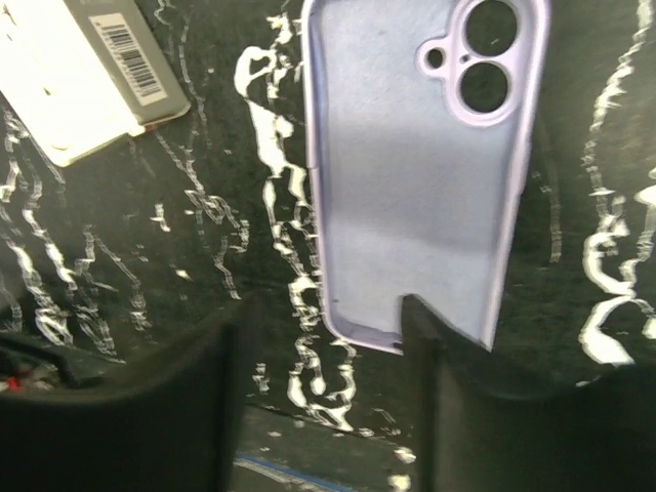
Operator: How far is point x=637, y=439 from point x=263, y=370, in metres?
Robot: Approx. 0.254 metres
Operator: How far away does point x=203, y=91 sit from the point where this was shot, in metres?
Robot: Approx. 0.185 metres
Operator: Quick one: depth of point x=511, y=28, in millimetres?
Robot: Approx. 133 millimetres
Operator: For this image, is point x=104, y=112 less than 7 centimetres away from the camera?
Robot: No
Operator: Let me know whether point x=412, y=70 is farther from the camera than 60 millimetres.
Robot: Yes
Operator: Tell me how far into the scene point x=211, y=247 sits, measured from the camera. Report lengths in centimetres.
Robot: Approx. 23.1 centimetres
